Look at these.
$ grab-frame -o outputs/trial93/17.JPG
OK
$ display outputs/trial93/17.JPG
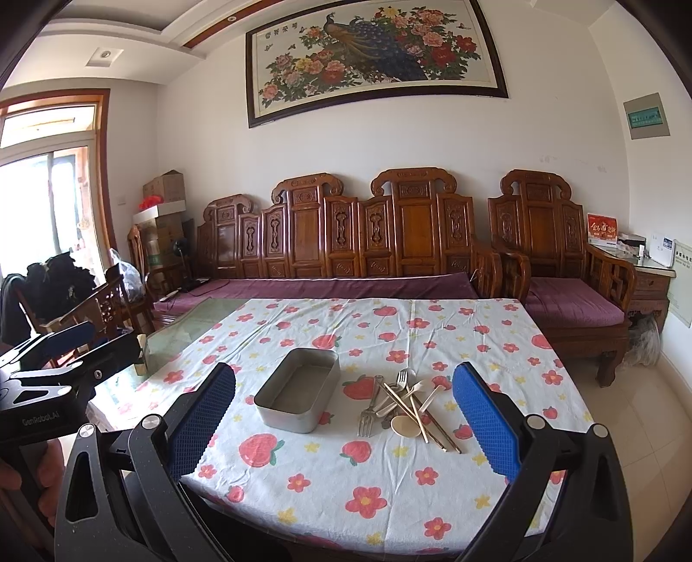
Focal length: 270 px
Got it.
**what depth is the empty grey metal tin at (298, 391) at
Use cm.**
55.0 cm

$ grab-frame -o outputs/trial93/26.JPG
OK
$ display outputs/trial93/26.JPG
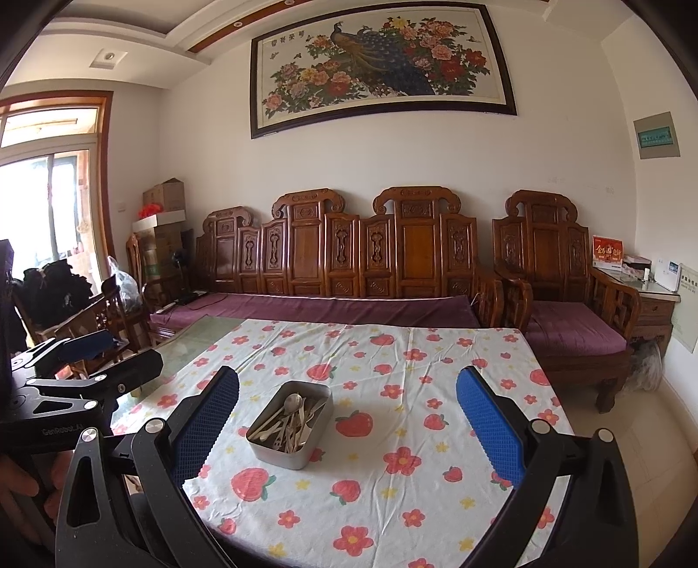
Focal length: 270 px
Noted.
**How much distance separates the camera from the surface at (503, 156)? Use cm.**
126.0 cm

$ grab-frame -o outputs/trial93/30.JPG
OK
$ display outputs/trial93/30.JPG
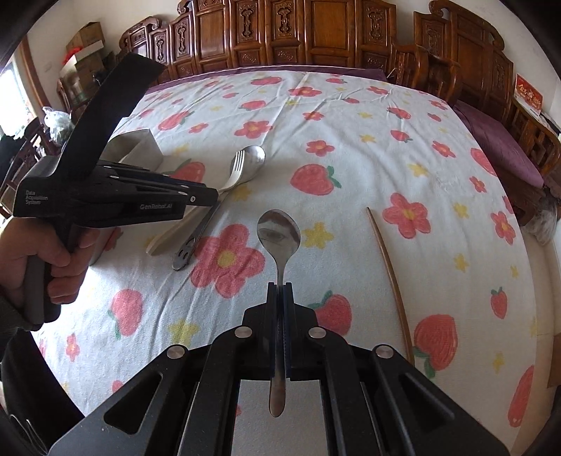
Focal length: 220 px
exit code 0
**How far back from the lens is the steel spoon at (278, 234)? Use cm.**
14.1 cm

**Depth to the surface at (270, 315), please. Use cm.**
9.0 cm

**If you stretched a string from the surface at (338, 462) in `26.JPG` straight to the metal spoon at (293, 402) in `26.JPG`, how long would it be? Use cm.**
17.9 cm

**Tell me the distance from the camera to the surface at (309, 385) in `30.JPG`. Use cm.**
12.4 cm

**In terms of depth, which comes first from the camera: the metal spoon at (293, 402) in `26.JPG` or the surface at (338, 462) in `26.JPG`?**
the surface at (338, 462) in `26.JPG`

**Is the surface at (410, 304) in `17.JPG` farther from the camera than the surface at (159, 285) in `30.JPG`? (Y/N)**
Y

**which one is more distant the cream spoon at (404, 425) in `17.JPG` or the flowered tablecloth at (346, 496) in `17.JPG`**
the cream spoon

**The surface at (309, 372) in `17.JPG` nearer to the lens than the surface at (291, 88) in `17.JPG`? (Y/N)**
Y

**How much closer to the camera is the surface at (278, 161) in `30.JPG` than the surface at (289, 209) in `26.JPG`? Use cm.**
146.2 cm

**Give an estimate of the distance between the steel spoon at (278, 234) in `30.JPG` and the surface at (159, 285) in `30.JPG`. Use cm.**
12.5 cm

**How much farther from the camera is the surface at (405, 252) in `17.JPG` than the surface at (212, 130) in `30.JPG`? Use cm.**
122.9 cm

